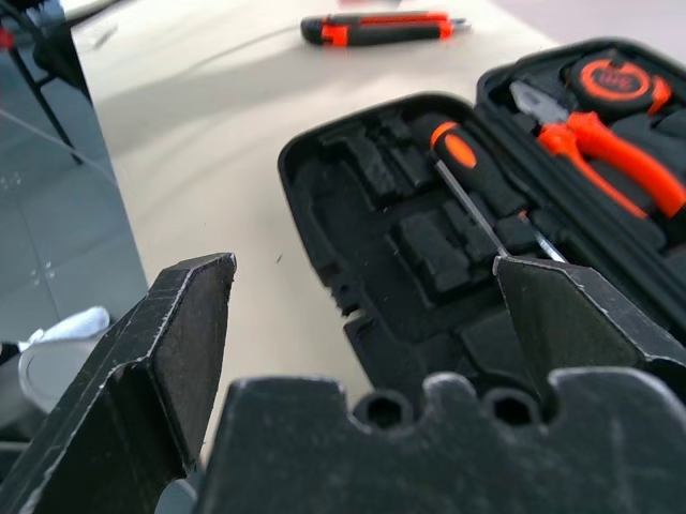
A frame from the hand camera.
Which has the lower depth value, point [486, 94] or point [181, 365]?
point [181, 365]

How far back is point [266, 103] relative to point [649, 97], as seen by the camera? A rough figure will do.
roughly 69 millimetres

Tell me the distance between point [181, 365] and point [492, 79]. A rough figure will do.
roughly 313 millimetres

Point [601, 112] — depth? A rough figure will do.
roughly 283 millimetres

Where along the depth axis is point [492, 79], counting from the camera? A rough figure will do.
roughly 309 millimetres

